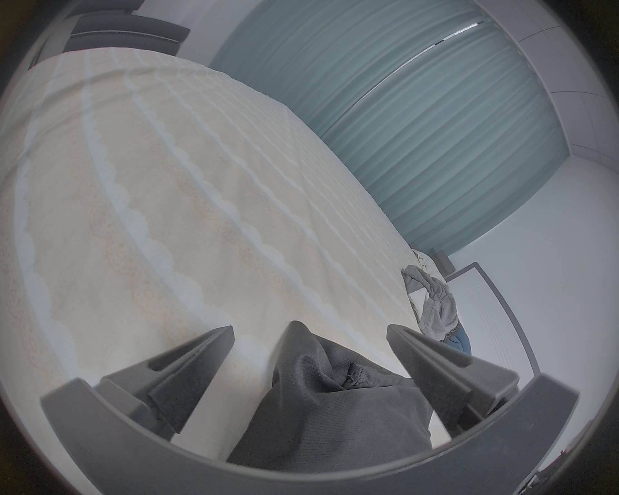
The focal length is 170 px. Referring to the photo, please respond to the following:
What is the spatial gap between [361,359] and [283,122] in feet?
2.30

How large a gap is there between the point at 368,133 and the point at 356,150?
0.567 feet

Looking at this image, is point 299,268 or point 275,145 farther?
point 275,145

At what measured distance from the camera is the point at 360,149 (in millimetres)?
1219

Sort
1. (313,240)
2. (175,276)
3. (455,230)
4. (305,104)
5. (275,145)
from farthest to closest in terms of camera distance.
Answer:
(455,230) > (305,104) > (275,145) > (313,240) > (175,276)

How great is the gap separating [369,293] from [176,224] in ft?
0.87

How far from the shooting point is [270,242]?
0.525ft

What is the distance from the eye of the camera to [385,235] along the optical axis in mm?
643

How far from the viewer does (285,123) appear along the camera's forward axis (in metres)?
0.54

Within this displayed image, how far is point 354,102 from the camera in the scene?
1047 millimetres

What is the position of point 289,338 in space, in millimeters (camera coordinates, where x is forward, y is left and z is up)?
(112, 14, -66)

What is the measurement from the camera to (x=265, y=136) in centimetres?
31.1

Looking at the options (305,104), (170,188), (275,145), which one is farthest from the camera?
(305,104)

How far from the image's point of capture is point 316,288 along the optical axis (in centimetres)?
17.2

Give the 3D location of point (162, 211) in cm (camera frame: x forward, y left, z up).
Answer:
(9.5, 10.6, 2.6)

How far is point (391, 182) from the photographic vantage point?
4.192ft

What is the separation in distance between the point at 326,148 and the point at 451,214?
4.201ft

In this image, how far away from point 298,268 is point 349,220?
25.4cm

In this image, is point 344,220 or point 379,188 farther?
point 379,188

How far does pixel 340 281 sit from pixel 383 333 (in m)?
0.11

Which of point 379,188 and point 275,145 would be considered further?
point 379,188

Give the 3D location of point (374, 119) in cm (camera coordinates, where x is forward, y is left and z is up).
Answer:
(107.7, -52.1, 102.6)

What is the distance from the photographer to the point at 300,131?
66.2 centimetres
